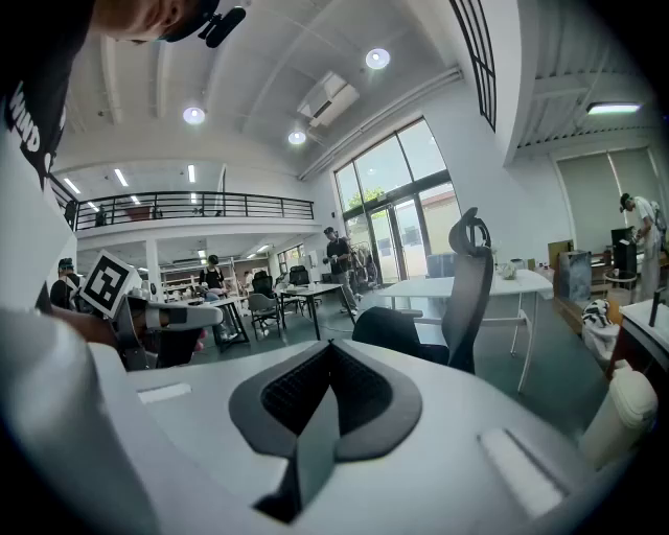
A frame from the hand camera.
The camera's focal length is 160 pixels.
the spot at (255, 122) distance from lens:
12.0 feet
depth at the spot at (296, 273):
14.7 feet
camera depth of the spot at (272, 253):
24.6 feet
